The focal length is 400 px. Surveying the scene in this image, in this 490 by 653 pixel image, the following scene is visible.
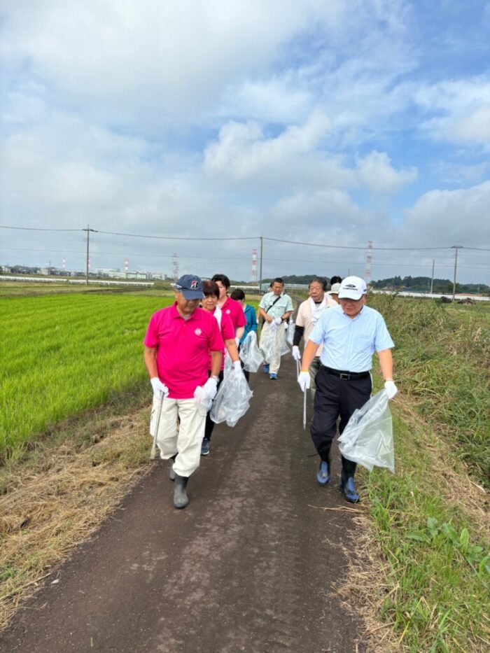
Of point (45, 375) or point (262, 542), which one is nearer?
point (262, 542)

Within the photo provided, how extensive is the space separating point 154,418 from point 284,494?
131 cm

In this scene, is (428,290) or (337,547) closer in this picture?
(337,547)

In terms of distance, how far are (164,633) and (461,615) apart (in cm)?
157

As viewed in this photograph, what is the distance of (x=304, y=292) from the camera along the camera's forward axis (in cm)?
6775

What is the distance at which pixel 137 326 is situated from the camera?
13344 millimetres

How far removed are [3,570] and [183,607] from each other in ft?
3.90

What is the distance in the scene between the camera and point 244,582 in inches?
94.7

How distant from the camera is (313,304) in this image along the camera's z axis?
18.1ft

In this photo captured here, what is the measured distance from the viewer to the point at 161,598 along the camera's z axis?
7.43ft

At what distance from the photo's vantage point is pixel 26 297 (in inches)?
995

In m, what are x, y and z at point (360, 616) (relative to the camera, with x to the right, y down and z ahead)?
(0.64, 1.60, 2.20)

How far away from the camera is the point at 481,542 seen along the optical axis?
311 cm

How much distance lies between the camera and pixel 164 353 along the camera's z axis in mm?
3271

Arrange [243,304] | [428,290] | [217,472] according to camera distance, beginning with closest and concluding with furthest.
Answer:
[217,472], [243,304], [428,290]

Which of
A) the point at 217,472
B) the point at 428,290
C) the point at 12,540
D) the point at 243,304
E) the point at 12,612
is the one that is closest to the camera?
the point at 12,612

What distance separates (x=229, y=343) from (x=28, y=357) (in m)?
5.27

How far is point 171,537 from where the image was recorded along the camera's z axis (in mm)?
2838

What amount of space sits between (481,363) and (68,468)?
27.0 feet

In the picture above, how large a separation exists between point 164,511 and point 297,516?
1.06m

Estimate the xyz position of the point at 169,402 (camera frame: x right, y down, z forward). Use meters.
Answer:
(-0.63, 0.63, 3.31)

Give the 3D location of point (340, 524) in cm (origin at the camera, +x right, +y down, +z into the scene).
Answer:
(73, 152, 306)

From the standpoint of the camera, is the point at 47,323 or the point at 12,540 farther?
the point at 47,323
